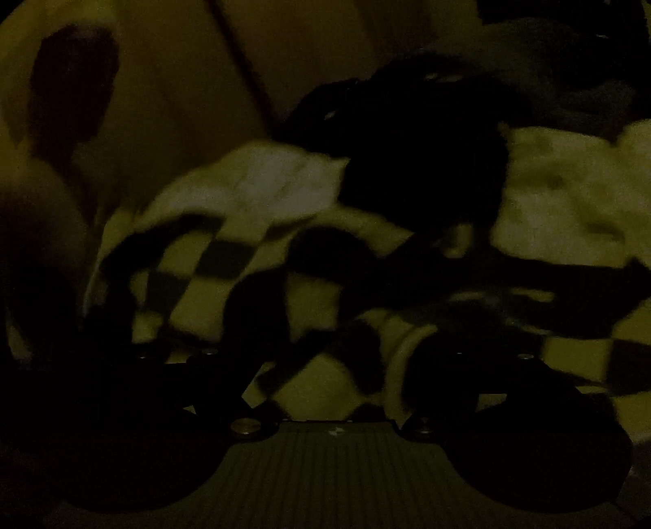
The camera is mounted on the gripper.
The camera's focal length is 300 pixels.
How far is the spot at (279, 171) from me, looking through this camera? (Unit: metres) 0.380 m
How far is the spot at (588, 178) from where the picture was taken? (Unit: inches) 10.6 in
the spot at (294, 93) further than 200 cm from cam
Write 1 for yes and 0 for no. 0
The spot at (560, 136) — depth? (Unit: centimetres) 32.0 cm
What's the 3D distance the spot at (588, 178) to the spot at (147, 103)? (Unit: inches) 59.1 in
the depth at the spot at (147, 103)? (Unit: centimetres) 102.5 cm
